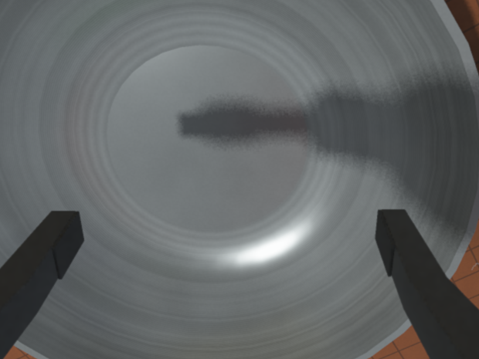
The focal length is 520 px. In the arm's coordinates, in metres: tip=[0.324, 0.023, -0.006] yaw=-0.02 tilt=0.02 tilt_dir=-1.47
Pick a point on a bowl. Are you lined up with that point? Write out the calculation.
Bowl: at (214, 161)
Where the gripper would land: (241, 124)
Offset right in the image ≈ -0.012 m
Offset up in the image ≈ -0.016 m
Image right, in the arm's axes = (cos(yaw), sin(yaw)) = (cos(-0.02), sin(-0.02)) = (1.000, -0.020)
Image up, in the arm's axes = (-sin(yaw), cos(yaw)) = (0.020, 1.000)
Move = offset right · image right + offset up · image up = -0.012 · (1.000, -0.020) + (-0.016) · (0.020, 1.000) = (-0.012, -0.016) m
New position = tip + move = (0.324, 0.023) + (-0.012, -0.016) = (0.312, 0.007) m
Distance to move = √((-0.012)² + (-0.016)²) = 0.02000 m
Lined up (within 0.02 m)? 0.02000 ≥ 0.02, so no
